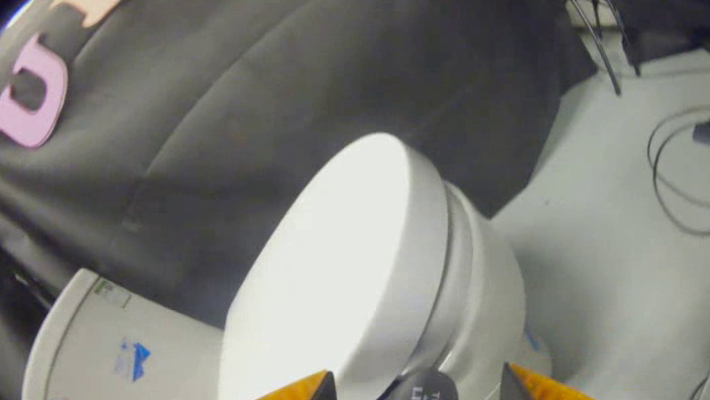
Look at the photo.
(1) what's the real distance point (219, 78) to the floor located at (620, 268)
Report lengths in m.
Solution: 0.782 meters
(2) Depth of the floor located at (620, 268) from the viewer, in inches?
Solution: 14.0 inches
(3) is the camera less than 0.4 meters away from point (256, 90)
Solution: No
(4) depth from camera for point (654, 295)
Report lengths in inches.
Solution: 11.0 inches
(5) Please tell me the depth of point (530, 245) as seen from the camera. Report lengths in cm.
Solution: 53.0 centimeters
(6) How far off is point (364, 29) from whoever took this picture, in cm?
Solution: 55.1 centimeters
